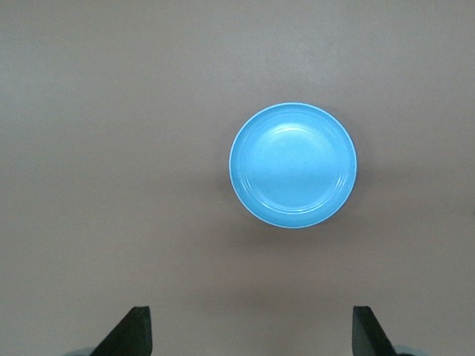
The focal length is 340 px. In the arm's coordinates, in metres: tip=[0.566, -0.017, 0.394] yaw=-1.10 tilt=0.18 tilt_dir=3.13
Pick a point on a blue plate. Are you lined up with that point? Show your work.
Blue plate: at (292, 159)
Where the gripper would land: (288, 162)
Error right in the picture: about 0.006 m
Error up in the picture: about 0.006 m
Picture right, in the arm's axes = (cos(yaw), sin(yaw)) = (cos(-1.10), sin(-1.10)) = (0.454, -0.891)
Picture up, in the arm's axes = (-sin(yaw), cos(yaw)) = (0.891, 0.454)
Move = error right * picture right + error up * picture up = 0.006 * (0.454, -0.891) + 0.006 * (0.891, 0.454) = (0.008, -0.003) m
Target = tip + move = (0.566, -0.017) + (0.008, -0.003) = (0.574, -0.020) m
Distance to move = sqrt(0.008^2 + (-0.003)^2) = 0.009 m
Lined up (within 0.02 m)? 0.009 < 0.02, so yes
